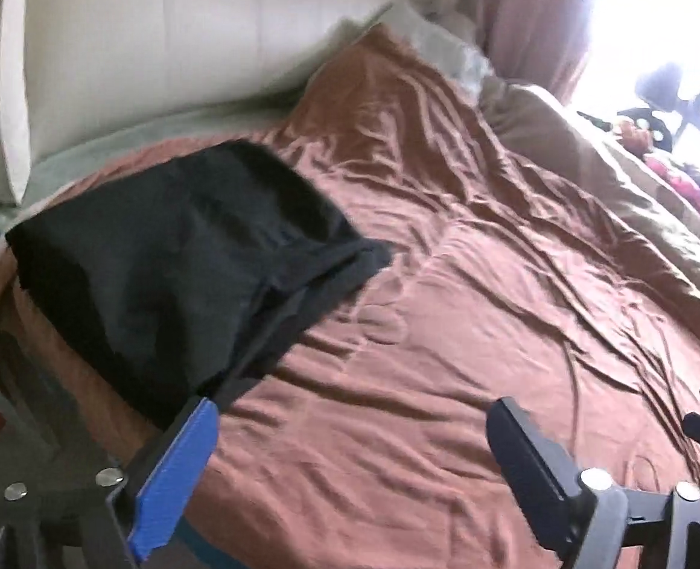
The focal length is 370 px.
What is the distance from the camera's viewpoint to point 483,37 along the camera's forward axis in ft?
4.18

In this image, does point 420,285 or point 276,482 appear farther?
point 420,285

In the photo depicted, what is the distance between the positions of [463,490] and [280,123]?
0.73 m

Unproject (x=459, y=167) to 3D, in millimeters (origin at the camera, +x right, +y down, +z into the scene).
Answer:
(225, -242, 719)

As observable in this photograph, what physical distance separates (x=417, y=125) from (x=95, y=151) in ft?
2.00

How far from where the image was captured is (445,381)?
1.154 ft

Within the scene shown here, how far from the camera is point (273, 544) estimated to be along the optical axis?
200 millimetres

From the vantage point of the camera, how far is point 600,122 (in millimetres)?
1533

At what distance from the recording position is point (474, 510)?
25.2 cm

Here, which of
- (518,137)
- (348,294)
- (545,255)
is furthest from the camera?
(518,137)

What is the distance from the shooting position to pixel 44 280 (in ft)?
0.83

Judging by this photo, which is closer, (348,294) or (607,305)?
(348,294)

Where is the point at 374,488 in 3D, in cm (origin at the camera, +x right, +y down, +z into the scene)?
(1.9, 15.4, 25.1)

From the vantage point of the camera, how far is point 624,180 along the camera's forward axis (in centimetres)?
95.7

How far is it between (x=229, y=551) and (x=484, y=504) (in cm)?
20.8

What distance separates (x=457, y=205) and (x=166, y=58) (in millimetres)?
582

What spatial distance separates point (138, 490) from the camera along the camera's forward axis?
6.3 cm

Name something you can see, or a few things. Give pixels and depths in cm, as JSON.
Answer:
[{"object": "beige duvet", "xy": [618, 192], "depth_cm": 93.7}, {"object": "black garment", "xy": [178, 265], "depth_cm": 30.1}, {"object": "brown bed sheet", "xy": [467, 301], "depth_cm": 46.2}, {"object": "cream padded headboard", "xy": [166, 29], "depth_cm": 44.2}]
